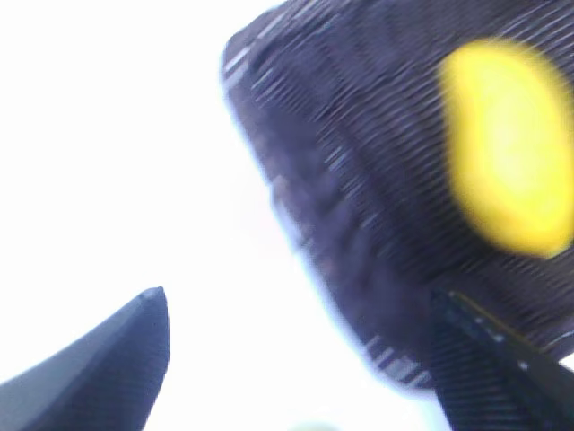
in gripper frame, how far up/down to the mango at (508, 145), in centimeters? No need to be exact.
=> Up by 2 cm
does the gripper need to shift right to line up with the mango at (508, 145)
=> Yes
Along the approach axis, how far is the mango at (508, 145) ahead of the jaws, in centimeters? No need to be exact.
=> 12 cm
